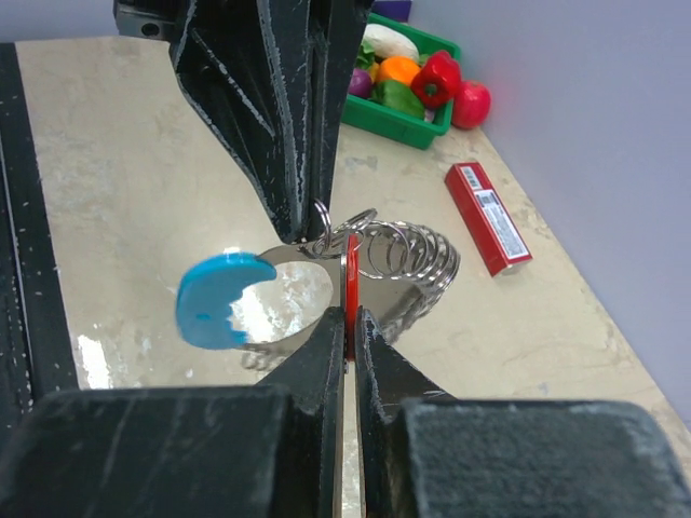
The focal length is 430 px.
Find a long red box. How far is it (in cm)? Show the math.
Location: (500, 243)
Edge pixels: (466, 226), (505, 207)
Size in pixels = √((505 - 466)² + (226 - 207)²) = 43 px
True size ≈ 6.4 cm
Depth = focal length · true size / size in pixels = 430 · 6.4 / 43 = 64.0 cm
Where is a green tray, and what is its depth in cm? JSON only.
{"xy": [363, 113], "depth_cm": 67.9}
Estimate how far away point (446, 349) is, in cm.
56.3
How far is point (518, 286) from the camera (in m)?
0.639
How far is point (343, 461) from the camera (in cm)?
47.0
